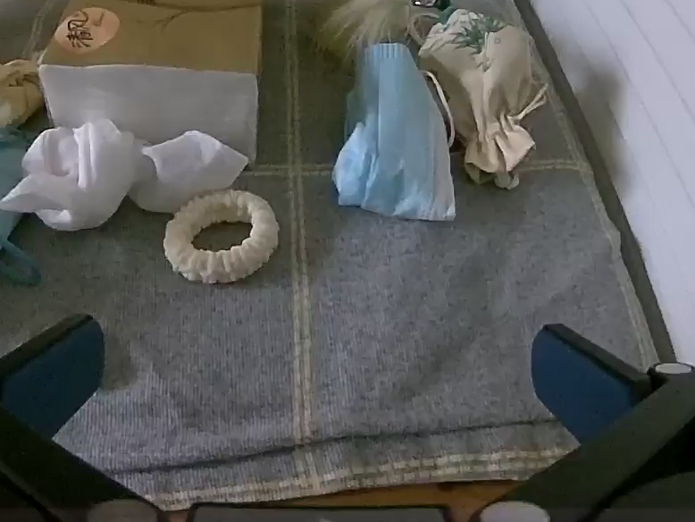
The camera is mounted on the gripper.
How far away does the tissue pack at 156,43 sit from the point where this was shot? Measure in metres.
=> It's about 0.274 m away.
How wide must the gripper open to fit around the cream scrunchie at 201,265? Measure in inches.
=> 1.9 in or so.
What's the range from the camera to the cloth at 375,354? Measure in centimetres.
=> It's about 25.1 cm away.
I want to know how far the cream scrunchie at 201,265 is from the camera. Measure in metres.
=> Roughly 0.260 m.
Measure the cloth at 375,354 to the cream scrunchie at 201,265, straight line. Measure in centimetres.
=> Around 7.7 cm, point to point.
